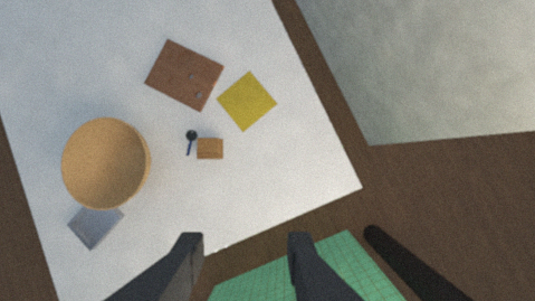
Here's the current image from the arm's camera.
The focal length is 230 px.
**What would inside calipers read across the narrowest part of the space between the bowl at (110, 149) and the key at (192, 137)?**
7cm

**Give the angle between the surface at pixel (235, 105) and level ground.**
0°

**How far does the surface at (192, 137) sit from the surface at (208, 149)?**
6cm

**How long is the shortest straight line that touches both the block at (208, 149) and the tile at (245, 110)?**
4cm

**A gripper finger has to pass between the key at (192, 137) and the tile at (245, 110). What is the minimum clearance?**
7cm

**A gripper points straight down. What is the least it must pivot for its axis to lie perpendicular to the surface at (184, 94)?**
1°

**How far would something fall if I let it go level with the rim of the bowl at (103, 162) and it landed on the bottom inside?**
7cm

